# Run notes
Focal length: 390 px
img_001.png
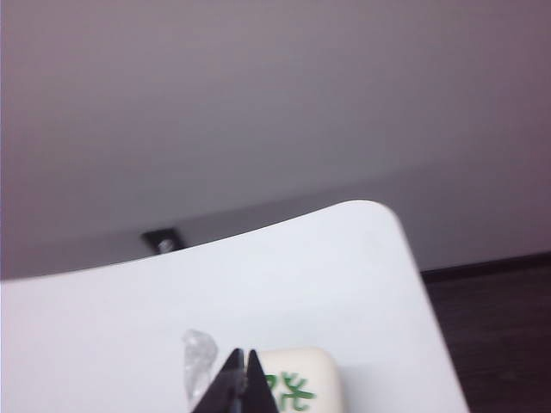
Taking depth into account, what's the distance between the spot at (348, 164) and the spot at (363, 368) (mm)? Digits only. 533
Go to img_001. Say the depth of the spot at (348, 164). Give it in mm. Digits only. 821
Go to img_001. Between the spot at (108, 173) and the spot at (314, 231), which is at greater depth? spot at (108, 173)
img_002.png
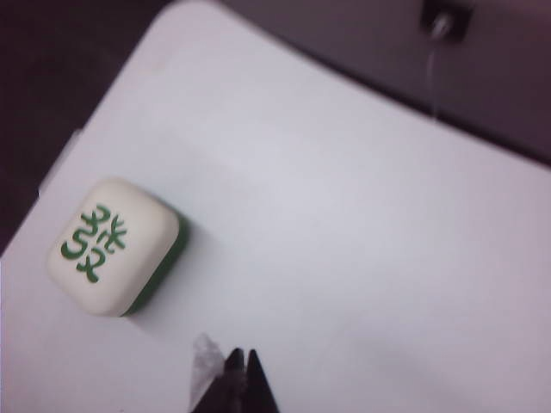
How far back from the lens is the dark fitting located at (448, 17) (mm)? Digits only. 703
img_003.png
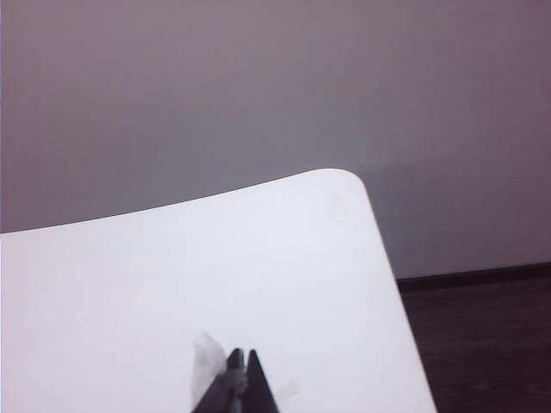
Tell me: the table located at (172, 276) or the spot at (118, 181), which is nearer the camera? table located at (172, 276)
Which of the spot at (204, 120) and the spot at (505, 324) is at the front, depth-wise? spot at (204, 120)
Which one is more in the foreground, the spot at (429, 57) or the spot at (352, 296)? spot at (352, 296)
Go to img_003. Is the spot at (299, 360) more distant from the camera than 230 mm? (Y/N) Y
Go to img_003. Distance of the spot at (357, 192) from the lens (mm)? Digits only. 442
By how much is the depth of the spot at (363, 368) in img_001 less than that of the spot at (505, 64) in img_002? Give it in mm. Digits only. 372
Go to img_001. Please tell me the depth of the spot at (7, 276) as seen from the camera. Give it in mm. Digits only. 1089
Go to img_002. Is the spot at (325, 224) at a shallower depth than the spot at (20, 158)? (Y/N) Y
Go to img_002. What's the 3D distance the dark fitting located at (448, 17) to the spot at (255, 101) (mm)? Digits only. 508
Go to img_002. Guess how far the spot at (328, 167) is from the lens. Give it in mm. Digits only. 354
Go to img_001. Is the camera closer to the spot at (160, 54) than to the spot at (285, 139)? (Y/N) Y
